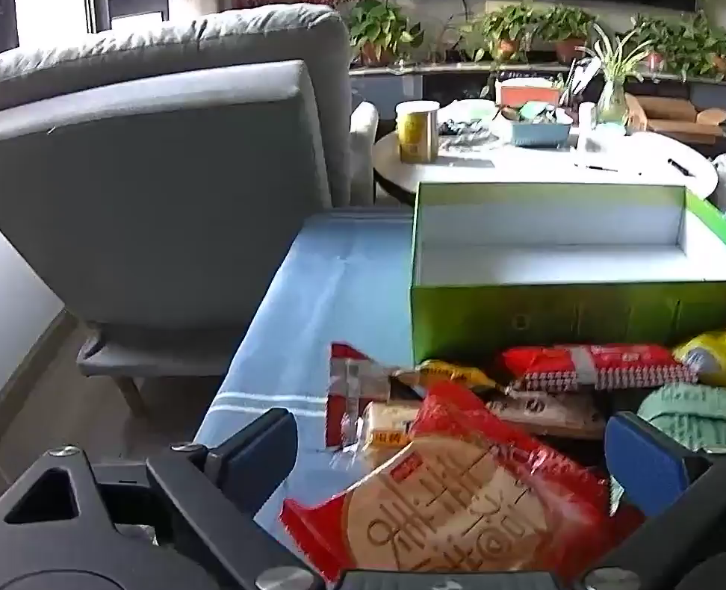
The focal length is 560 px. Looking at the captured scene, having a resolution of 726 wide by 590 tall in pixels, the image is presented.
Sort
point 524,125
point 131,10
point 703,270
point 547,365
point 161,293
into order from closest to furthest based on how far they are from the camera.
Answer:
point 547,365
point 703,270
point 161,293
point 524,125
point 131,10

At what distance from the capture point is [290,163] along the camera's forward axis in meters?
0.67

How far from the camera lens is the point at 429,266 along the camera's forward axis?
511 mm

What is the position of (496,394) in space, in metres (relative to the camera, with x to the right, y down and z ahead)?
(0.077, 0.059, 0.318)

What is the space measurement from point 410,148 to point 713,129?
178.5 cm

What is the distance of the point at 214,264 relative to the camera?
0.83 m

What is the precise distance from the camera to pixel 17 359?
117.4 cm

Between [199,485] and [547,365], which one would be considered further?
[547,365]

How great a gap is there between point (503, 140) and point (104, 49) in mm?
864

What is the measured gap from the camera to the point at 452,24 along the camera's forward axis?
242.5cm

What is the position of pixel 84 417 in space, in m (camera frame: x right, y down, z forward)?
(-0.623, 0.267, 1.113)

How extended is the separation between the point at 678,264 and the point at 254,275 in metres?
0.61

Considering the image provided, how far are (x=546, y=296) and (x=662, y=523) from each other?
0.28m

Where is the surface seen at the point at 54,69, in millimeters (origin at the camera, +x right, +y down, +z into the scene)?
(-427, -295, 630)

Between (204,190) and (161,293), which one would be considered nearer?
(204,190)

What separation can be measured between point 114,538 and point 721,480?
94 mm

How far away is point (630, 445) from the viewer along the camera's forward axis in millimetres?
120

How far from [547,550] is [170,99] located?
23.32 inches

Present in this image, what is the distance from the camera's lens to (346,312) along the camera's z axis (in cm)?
45.4

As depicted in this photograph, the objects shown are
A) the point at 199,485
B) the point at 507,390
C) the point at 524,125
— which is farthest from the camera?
the point at 524,125

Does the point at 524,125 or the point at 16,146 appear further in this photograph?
the point at 524,125

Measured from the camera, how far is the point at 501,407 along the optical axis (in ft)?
0.99

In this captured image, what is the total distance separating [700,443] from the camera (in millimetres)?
211
